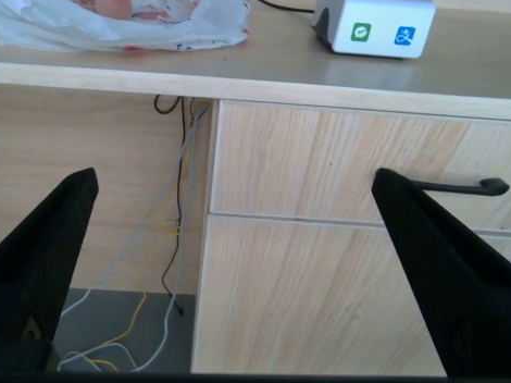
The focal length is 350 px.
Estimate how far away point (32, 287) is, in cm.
8.0
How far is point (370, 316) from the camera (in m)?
0.49
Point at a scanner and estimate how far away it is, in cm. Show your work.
Pixel: (375, 22)
Edges: (312, 25), (432, 25)
Size in the image = 432 - 312 = 120 px
Real size ≈ 12.9 cm
Distance = focal length * real size / size in the image = 350 * 12.9 / 120 = 37.6 cm
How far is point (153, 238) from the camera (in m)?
1.13
